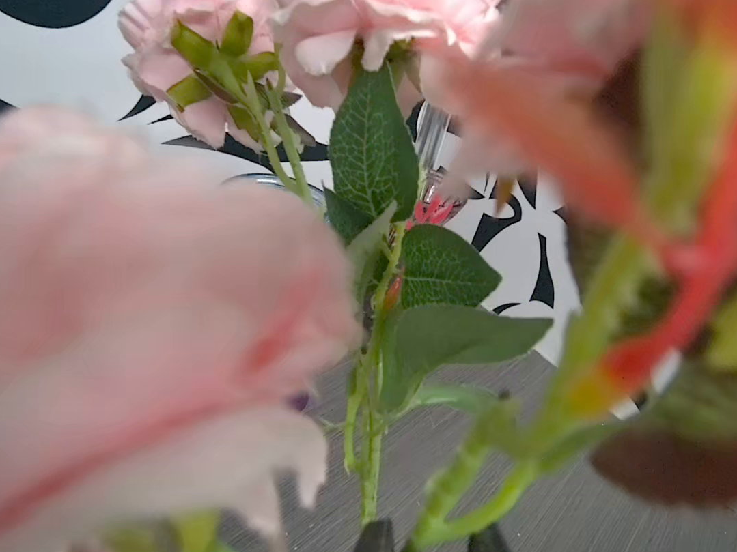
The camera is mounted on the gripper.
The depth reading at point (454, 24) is 13.2 cm.
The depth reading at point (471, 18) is 13.3 cm.
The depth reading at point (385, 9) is 12.6 cm.
